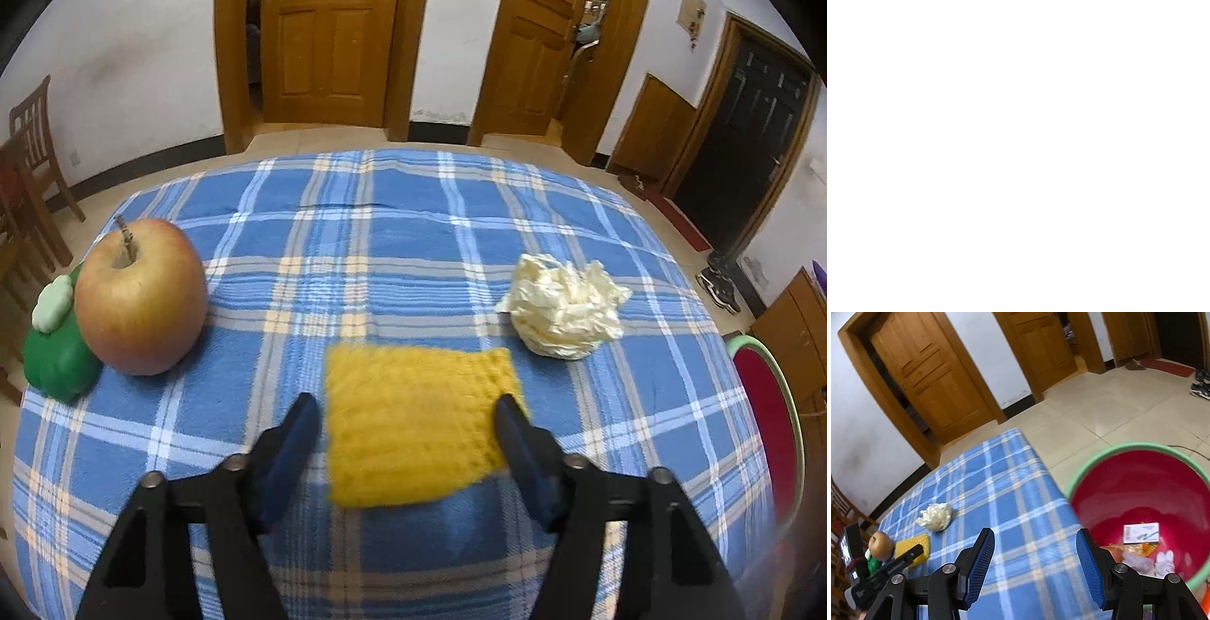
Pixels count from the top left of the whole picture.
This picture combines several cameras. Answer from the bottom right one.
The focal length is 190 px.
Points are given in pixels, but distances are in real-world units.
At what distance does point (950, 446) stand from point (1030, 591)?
7.126ft

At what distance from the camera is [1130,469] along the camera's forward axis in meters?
0.285

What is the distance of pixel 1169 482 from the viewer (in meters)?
0.249

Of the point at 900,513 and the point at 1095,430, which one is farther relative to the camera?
the point at 1095,430

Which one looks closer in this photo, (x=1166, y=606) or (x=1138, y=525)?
(x=1166, y=606)

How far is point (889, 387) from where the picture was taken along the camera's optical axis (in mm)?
1729

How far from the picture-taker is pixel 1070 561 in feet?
0.582

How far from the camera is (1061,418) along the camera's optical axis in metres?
1.492

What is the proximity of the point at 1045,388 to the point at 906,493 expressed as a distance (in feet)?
6.766

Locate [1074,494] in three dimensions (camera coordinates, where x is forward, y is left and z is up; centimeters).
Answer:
(27.6, -8.3, -4.2)

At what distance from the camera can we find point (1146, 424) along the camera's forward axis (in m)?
1.019

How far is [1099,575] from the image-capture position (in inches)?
2.54

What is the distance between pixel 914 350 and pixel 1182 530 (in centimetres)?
236.1

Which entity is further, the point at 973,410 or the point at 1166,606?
the point at 973,410

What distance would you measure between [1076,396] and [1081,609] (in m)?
1.836

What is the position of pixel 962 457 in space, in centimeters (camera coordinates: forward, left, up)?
(44.5, 14.3, 2.4)

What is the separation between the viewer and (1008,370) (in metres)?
1.642
